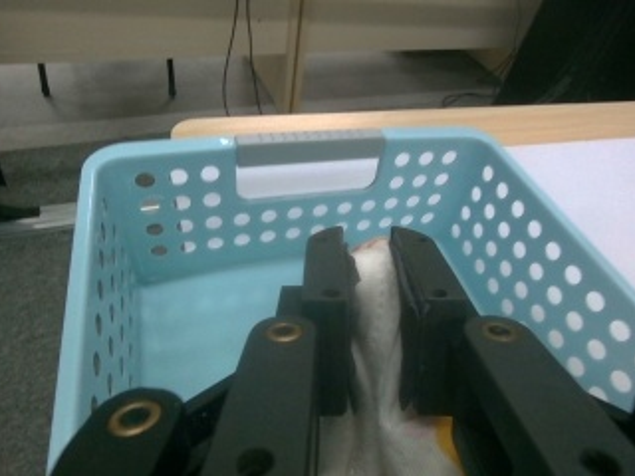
Is pixel 18,254 or pixel 602,266 the nearer one? Answer in a sentence.
The nearer one is pixel 602,266.

Is pixel 6,193 or pixel 449,167 the nearer one? Answer in a sentence.
The nearer one is pixel 449,167.

Is pixel 32,46 or pixel 334,100 the nearer one? Answer in a sentence.
The nearer one is pixel 32,46.

Please estimate how far pixel 334,100 lies from pixel 6,193. Tell me briefly.
About 1.146 metres.

Given 1 metre, is pixel 316,106 nearer the camera than that? Answer yes or no.
no

Distance of pixel 18,254 relative to pixel 449,167? Answer in a sentence.
They're about 1.107 metres apart.

what's the real distance pixel 316,106 to pixel 602,266
Tell me briefly.
Straight line: 1.587 metres.

